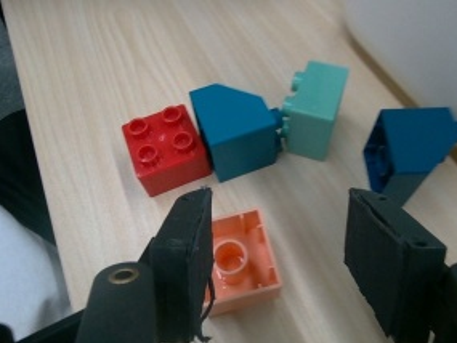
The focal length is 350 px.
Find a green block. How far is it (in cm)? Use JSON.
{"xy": [313, 106], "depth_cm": 14.6}
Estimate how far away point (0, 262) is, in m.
0.178
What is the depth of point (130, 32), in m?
0.221
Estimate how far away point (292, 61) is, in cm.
20.2
